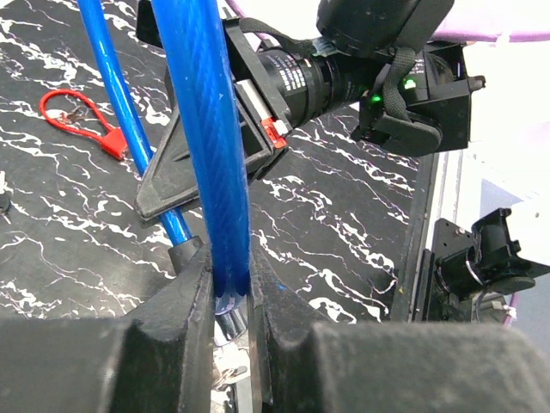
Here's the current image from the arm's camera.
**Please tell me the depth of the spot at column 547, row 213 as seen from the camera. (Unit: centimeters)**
42.4 cm

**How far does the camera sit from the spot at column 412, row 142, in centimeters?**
28.5 cm

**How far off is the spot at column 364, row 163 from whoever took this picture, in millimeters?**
637 mm

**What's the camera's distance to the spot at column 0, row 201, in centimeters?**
38.4 cm

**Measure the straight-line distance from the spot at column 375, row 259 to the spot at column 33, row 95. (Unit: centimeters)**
52.6 cm

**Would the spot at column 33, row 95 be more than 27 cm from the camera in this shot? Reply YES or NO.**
YES

